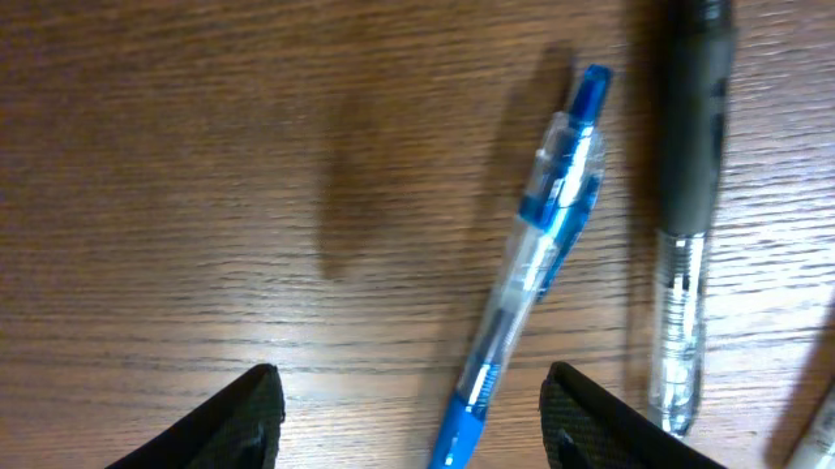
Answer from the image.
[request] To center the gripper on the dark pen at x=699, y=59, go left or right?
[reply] right
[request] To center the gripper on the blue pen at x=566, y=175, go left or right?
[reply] right
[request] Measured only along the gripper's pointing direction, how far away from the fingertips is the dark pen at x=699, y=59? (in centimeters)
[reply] about 1.2 cm
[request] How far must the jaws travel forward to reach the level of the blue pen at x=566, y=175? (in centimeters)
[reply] about 1.5 cm
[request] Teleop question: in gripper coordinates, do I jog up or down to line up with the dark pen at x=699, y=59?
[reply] up
